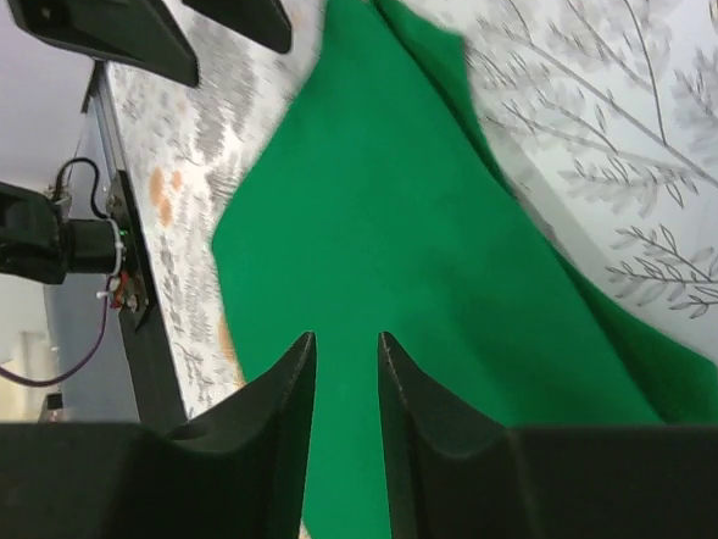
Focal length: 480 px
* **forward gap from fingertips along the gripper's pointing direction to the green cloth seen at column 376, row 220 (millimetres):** 86
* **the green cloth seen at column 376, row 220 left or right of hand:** right
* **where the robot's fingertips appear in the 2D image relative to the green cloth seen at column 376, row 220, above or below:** below
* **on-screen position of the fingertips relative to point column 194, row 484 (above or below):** above
